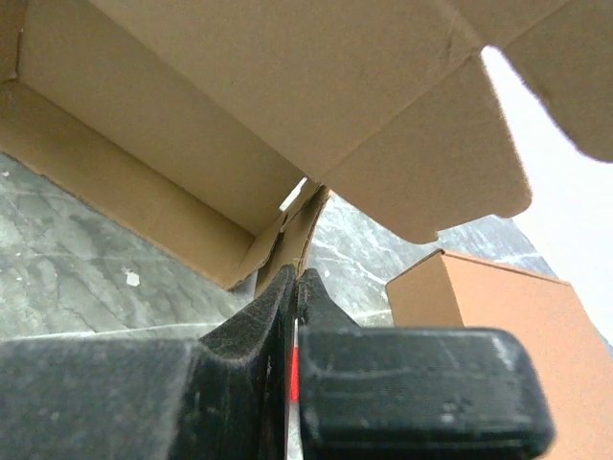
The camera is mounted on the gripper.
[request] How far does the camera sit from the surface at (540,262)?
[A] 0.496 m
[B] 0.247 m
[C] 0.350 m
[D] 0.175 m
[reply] A
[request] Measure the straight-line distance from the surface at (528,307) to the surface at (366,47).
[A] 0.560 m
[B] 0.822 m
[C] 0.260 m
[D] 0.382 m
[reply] C
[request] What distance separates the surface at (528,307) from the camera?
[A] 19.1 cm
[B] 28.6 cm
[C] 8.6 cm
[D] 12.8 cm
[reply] B
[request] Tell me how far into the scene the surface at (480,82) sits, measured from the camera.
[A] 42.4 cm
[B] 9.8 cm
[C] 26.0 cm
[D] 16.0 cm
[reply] B
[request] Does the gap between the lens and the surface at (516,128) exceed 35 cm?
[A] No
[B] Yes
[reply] B
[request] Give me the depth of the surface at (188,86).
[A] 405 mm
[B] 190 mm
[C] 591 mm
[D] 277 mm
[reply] B
